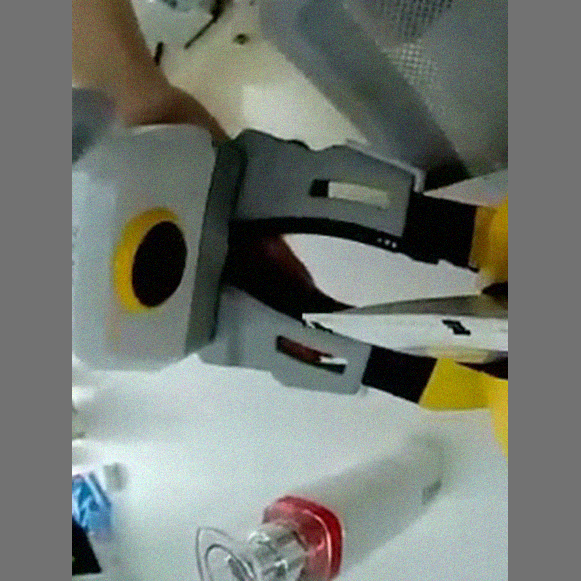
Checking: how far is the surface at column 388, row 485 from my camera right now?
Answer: 6.9 in.
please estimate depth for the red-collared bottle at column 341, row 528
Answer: 5.5 in.
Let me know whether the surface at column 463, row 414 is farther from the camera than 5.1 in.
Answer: Yes.
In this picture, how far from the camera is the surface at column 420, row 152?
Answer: 9.8 in.
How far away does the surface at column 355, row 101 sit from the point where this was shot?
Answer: 8.7 in.
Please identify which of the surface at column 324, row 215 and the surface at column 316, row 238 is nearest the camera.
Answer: The surface at column 324, row 215.
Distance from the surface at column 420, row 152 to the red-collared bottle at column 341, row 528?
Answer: 9.1 in.
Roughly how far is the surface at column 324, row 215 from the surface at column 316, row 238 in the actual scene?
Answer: 7.6 in.
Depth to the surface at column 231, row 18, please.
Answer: 78.1 in.
